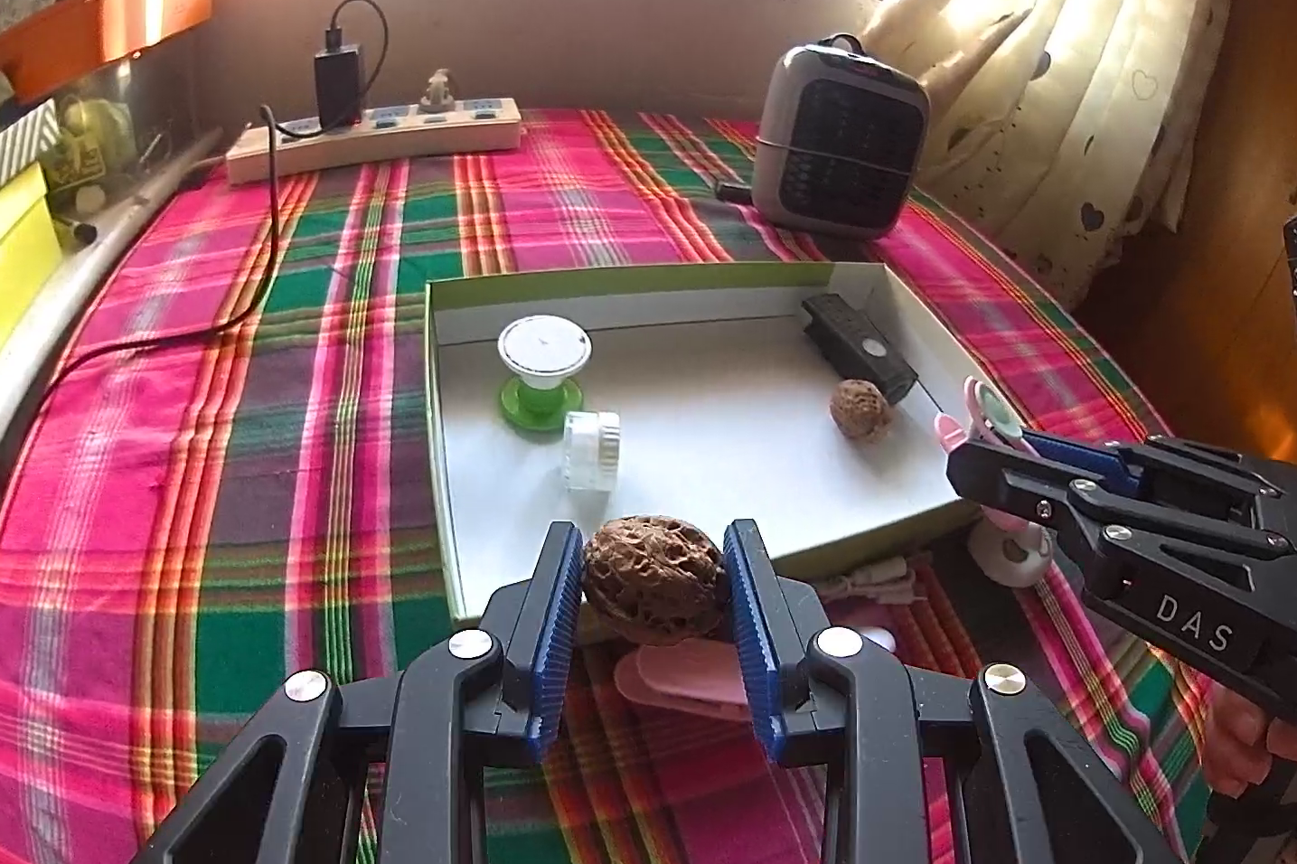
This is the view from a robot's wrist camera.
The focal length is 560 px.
If the gripper ignored the item closer to the image's top edge, which of the white cap at (593,435) or the power strip would it pick?
the white cap
Pulled directly away from the camera, would the power strip lead the way ahead of the white cap at (593,435)?
yes
